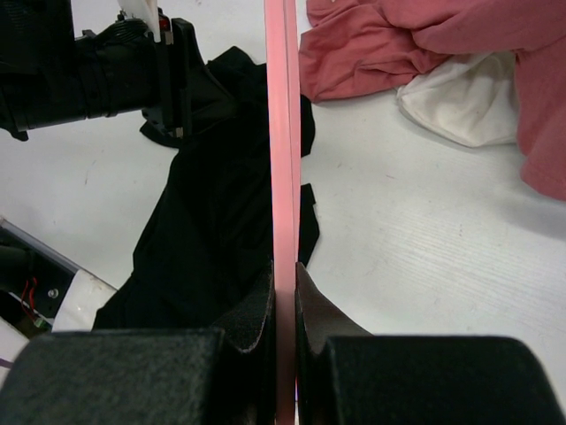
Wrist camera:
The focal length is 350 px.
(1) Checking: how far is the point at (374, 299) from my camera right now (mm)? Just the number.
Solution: 382
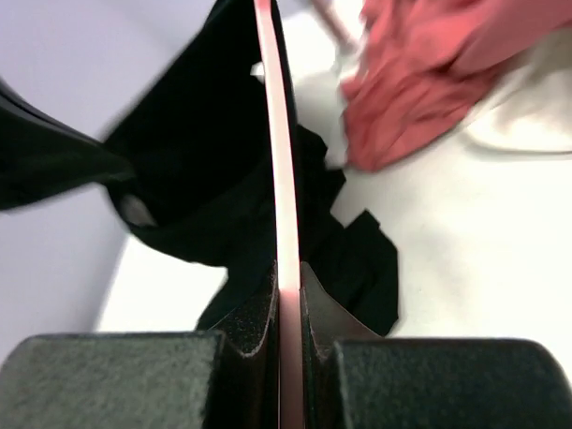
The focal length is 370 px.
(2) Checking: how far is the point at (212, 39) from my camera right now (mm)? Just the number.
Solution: 236
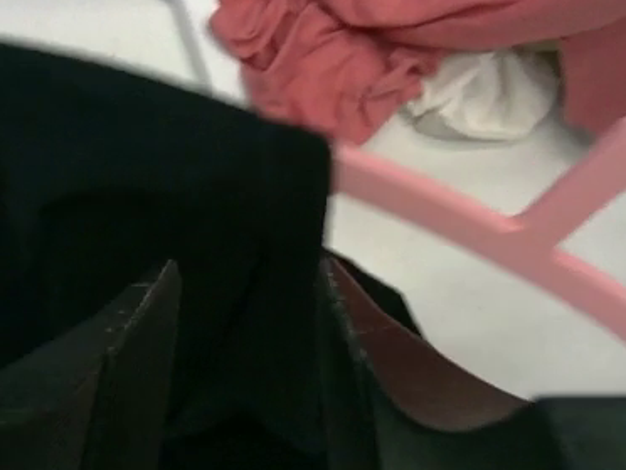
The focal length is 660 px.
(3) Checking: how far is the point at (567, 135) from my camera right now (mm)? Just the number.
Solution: 623
